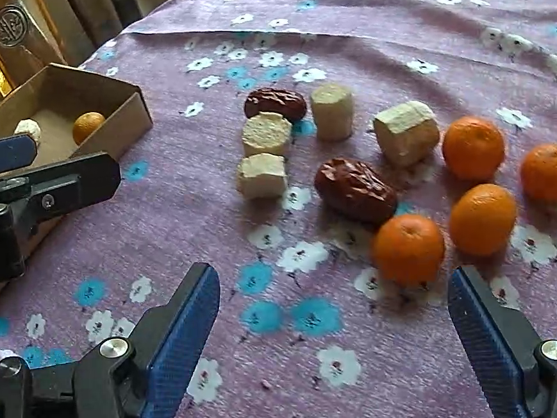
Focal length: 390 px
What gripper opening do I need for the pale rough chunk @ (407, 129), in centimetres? 3.6
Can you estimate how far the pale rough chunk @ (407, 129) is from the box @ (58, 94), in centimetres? 39.6
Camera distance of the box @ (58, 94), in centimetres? 37.1
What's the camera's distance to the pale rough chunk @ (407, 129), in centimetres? 21.6
